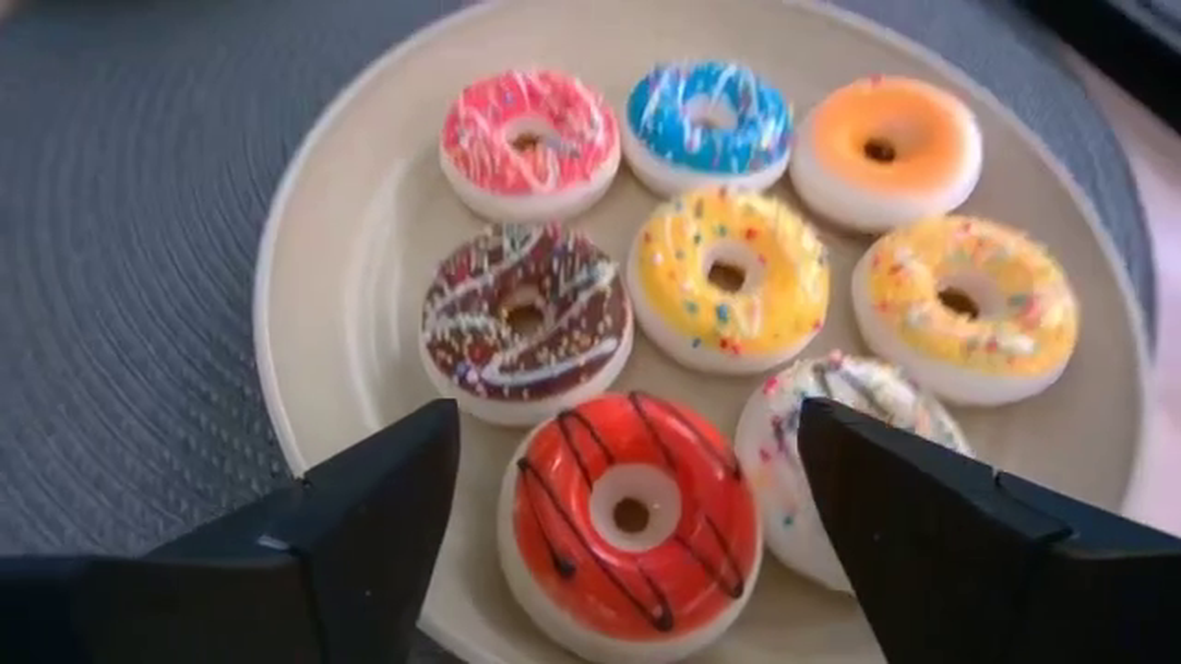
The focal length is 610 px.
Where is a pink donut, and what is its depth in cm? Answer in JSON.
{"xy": [530, 128], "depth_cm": 16.4}
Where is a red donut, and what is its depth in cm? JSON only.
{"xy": [633, 589], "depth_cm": 10.3}
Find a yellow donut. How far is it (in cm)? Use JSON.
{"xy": [731, 329], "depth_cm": 13.5}
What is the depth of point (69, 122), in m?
0.182
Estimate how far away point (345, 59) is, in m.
0.202
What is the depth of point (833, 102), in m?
0.175
